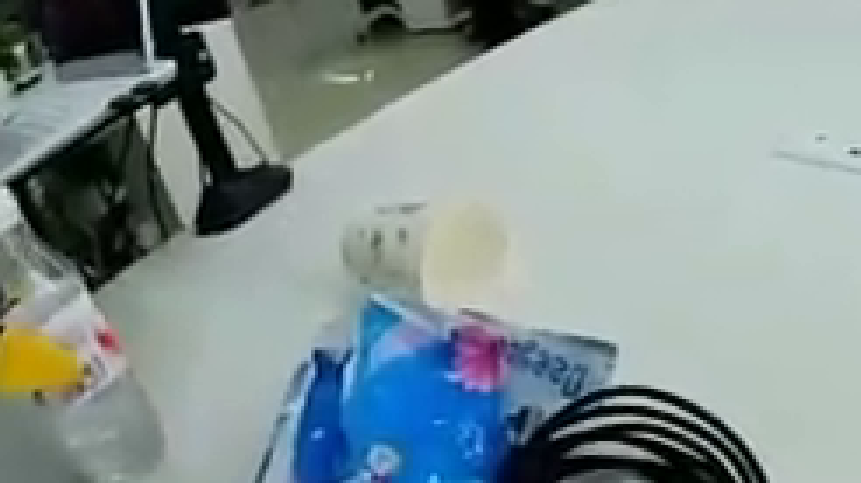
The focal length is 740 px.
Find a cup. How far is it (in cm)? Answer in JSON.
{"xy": [435, 253], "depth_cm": 40.4}
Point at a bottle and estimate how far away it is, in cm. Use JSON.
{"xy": [110, 428], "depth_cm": 35.4}
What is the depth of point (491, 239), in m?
0.433
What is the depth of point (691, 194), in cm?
49.5
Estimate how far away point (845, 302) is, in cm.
36.9
